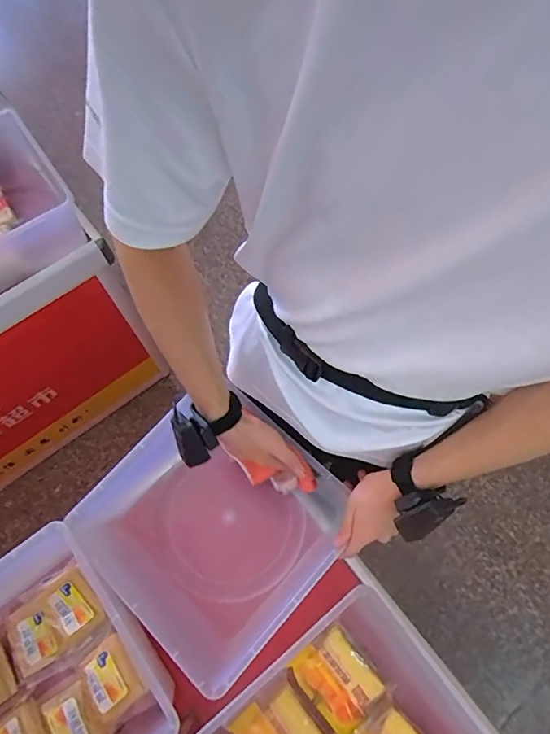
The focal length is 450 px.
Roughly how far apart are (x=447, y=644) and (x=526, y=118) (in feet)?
4.64

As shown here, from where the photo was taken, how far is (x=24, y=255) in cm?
83.6

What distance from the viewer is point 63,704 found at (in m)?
0.60

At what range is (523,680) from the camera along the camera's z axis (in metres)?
1.22

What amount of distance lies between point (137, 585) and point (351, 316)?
1.815 feet

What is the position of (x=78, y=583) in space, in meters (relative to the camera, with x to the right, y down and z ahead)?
(-0.272, 0.299, 0.627)

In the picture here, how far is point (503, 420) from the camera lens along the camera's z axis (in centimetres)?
44.0

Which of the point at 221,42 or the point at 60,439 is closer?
the point at 221,42

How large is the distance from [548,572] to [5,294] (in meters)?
1.58

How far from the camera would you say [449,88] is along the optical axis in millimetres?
191

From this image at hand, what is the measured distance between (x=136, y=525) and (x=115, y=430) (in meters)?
0.86

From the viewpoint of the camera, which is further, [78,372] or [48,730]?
[78,372]

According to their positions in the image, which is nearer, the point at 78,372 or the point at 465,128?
the point at 465,128

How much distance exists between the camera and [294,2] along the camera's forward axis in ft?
0.63

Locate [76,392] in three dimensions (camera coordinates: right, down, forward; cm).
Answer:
(-57.0, 7.4, 130.4)

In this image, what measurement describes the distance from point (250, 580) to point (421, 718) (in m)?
0.29

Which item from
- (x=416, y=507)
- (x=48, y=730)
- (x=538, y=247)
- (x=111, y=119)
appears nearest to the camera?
(x=538, y=247)

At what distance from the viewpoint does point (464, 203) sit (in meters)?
0.23

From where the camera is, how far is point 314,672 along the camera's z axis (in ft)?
2.10

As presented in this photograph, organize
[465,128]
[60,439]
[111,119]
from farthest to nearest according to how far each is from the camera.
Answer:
[60,439] > [111,119] > [465,128]

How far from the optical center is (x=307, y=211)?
294 millimetres

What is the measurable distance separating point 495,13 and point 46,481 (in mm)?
1578

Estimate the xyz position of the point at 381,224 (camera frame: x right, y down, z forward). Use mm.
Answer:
(63, -85, 270)
